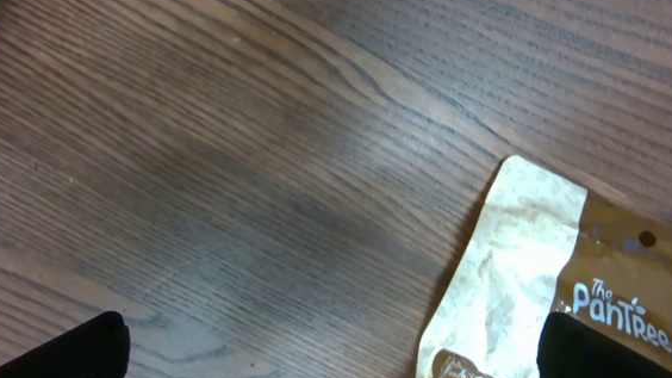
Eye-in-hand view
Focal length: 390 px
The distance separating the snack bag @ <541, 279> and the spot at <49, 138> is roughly 9.6 inches.
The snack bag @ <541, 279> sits 7.3 inches from the camera.
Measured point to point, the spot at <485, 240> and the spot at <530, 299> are 1.4 inches apart.
